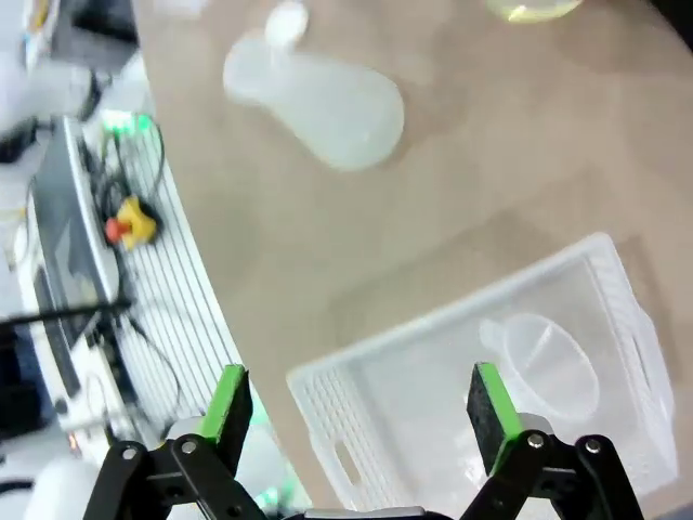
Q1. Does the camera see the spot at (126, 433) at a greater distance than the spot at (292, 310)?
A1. Yes.

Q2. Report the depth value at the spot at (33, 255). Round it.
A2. 1.03 meters.

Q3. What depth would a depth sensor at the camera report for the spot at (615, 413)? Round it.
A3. 0.28 meters.

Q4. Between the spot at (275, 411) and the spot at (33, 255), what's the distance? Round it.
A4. 1.16 meters.

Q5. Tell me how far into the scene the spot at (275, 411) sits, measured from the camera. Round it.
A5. 0.46 meters.

